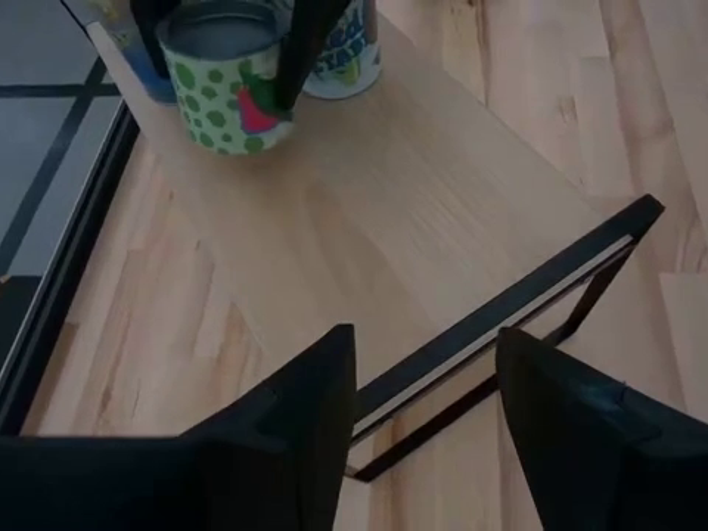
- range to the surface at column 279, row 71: 243 millimeters
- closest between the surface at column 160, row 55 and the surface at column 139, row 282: the surface at column 160, row 55
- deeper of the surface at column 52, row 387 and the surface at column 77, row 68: the surface at column 77, row 68
